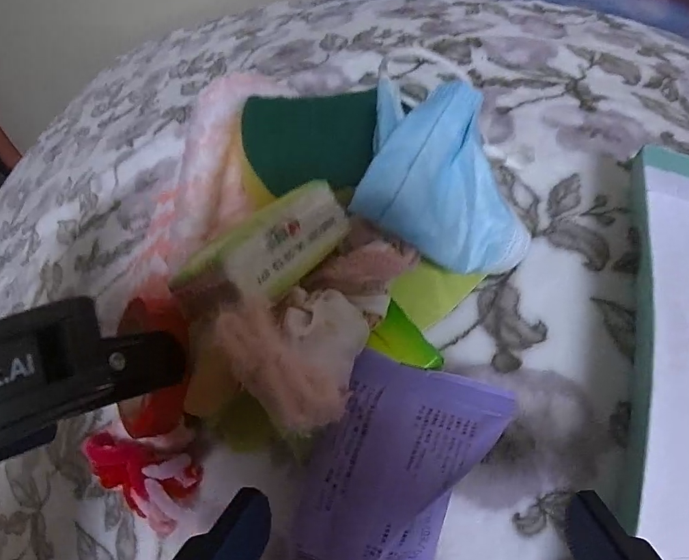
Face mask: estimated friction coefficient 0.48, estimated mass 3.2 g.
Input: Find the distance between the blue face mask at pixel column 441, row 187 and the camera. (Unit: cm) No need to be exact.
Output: 14 centimeters
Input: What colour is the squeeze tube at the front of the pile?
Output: The tube is purple.
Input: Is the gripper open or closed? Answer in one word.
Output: Open
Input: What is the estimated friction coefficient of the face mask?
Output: The estimated friction coefficient of the face mask is 0.48.
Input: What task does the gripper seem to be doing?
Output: Sorting a cluttered pile
